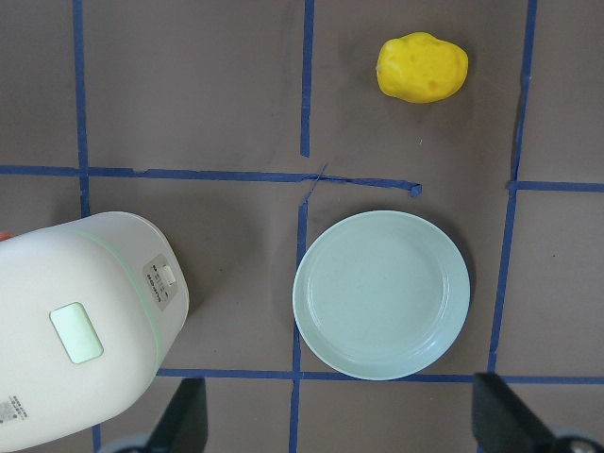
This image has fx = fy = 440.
Query: What's the depth of point (402, 325) in this frame? Use a full sentence.
Result: The distance between the lens and point (402, 325) is 20.2 in.
Query: Need depth of point (143, 205) from the camera. Use a full sentence.
Result: Point (143, 205) is at a depth of 19.4 in.
Query: Now determine: point (225, 290) or point (418, 54), which is farther from the camera? Use a full sentence.
Result: Of point (225, 290) and point (418, 54), the camera is farther from point (225, 290).
